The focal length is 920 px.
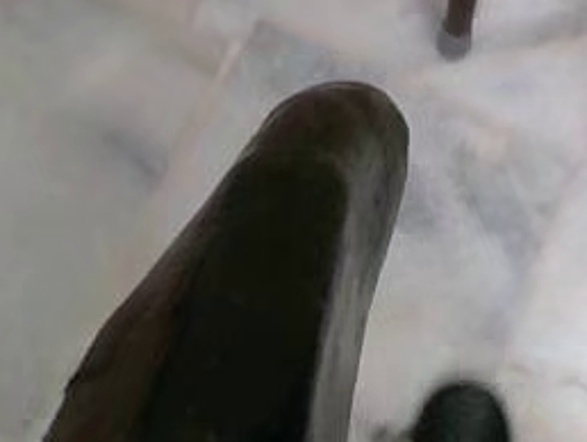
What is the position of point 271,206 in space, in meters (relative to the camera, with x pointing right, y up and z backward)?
(-0.002, 0.001, -0.072)

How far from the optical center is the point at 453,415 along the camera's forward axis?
0.646 meters

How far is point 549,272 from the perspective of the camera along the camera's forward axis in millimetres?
659

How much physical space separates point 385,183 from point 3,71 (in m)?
0.669

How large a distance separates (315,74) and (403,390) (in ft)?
0.786

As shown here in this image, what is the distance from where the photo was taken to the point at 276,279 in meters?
0.066

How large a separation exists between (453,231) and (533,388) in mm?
125

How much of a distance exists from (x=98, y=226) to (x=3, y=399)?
13.1 cm

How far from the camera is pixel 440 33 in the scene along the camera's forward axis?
681 mm

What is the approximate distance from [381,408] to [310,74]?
0.813ft

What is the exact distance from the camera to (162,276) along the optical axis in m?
0.069

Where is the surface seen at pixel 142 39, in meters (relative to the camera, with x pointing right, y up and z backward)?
(-0.114, 0.138, -0.705)

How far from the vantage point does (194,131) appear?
2.280 feet

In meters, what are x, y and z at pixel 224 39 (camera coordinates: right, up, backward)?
(-0.053, 0.138, -0.698)

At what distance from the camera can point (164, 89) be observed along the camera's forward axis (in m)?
0.700

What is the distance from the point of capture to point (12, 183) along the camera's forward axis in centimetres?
70.6

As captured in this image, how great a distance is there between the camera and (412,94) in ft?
2.229
